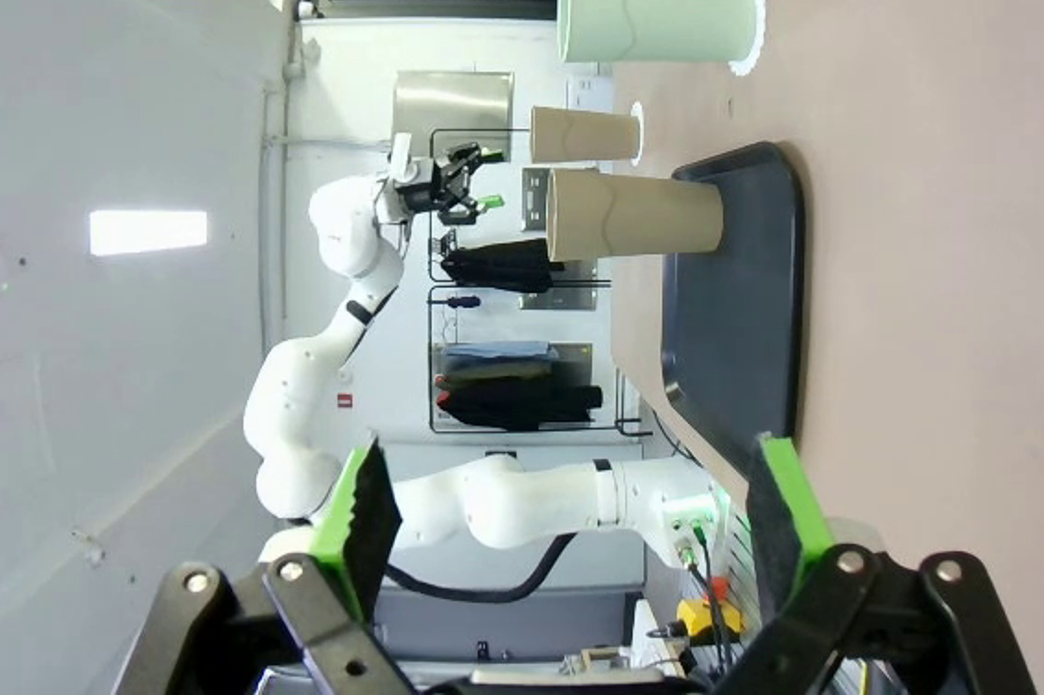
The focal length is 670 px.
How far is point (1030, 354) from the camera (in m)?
0.226
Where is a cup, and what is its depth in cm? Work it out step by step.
Position in the image: (600, 214)
Endpoints: (634, 177), (634, 255)
Apparent span = 255 - 177 = 78 px
Physical span: about 7.0 cm
Depth = focal length * physical span / apparent span = 670 * 7.0 / 78 = 60.1 cm
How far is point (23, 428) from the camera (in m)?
1.562
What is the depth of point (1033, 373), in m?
0.223
